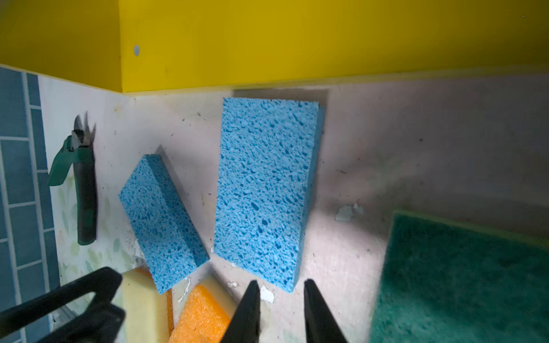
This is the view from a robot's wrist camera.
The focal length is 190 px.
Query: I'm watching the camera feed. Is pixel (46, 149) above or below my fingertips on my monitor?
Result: above
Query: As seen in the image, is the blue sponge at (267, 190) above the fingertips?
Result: yes
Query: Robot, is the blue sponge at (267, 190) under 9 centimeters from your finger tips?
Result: yes
